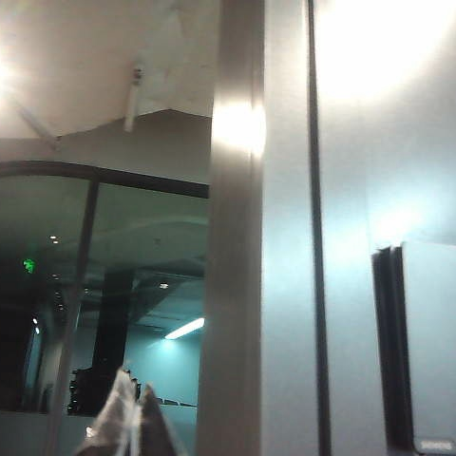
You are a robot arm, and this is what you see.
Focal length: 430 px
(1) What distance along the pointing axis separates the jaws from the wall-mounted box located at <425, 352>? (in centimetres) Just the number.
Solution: 7.1
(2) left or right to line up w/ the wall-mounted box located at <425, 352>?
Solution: right
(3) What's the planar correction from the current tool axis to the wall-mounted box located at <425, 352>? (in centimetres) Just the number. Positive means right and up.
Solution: [11.3, -5.5]
